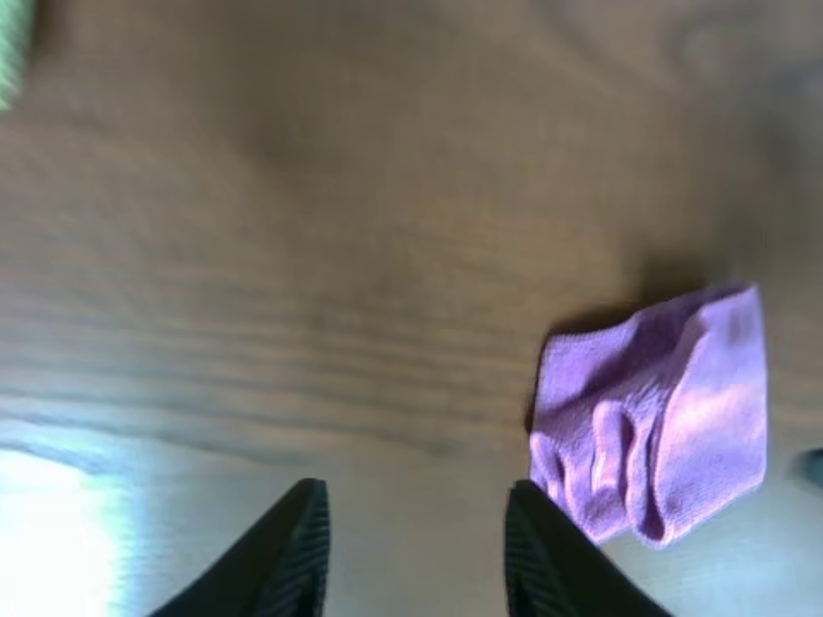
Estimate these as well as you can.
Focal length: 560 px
In the left-right direction, the pinched purple cloth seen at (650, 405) is displaced from the claw by 13.0cm to the right.
The pinched purple cloth appears at a camera distance of 30.3cm.
